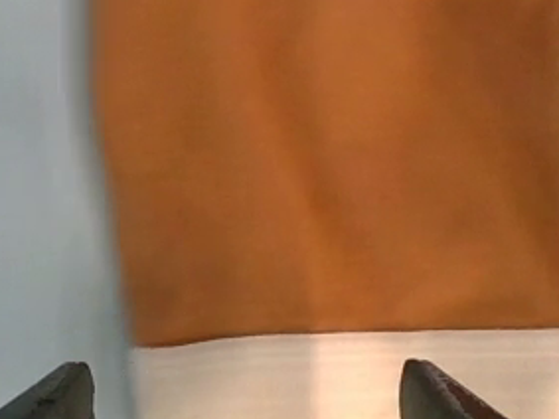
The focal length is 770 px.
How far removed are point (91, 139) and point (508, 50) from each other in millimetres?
130

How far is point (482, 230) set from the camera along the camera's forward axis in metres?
0.234

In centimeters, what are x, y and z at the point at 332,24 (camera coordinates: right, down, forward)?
(1.4, -5.0, 21.5)

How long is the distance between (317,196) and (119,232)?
0.056 m

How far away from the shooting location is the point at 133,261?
0.195 m

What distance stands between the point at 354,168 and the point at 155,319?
70 mm

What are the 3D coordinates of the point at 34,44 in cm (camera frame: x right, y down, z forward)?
(-6.1, -4.1, 19.0)

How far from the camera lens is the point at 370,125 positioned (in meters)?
0.219

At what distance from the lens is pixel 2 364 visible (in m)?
0.183

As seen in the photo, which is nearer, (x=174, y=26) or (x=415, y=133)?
(x=174, y=26)

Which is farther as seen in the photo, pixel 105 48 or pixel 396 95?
pixel 396 95

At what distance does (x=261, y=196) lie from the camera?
8.12 inches

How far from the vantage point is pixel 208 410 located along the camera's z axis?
0.204 meters

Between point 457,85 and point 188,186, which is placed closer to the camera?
point 188,186

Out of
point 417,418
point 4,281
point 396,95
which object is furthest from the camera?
point 396,95

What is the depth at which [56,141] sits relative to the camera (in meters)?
0.191

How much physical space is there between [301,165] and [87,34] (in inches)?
2.56

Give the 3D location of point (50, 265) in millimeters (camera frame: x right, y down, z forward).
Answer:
(-58, 14, 189)

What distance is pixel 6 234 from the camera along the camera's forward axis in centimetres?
18.5

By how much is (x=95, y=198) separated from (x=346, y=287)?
0.244 feet

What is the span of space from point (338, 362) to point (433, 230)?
0.048 metres

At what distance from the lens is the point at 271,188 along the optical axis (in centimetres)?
20.7

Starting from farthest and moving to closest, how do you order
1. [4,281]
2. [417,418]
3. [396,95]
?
[396,95], [4,281], [417,418]
